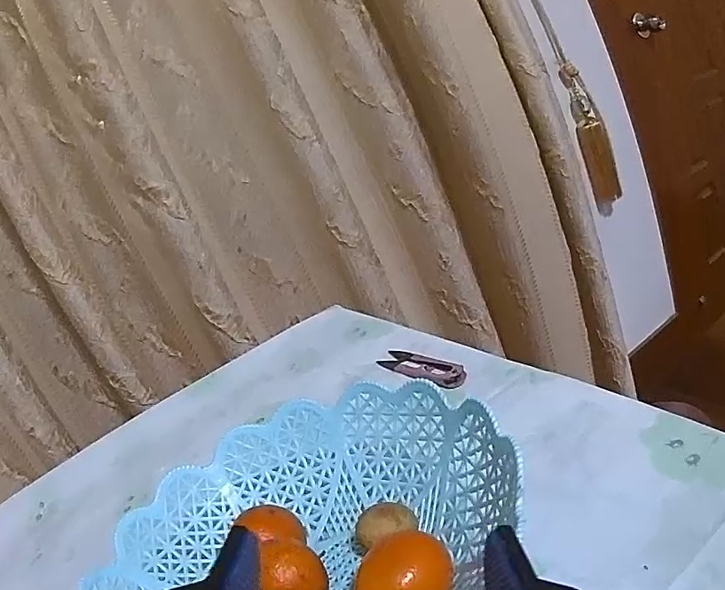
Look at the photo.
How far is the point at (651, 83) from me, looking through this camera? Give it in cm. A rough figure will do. Approx. 125 cm.
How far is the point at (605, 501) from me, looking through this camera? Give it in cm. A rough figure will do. Approx. 21 cm.
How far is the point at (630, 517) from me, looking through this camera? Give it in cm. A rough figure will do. Approx. 19 cm.
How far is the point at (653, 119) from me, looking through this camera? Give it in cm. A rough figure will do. Approx. 126 cm.
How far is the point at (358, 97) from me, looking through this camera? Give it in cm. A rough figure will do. Approx. 80 cm.
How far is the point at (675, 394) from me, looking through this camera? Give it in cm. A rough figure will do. Approx. 131 cm.
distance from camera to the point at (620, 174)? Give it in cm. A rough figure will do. Approx. 121 cm.
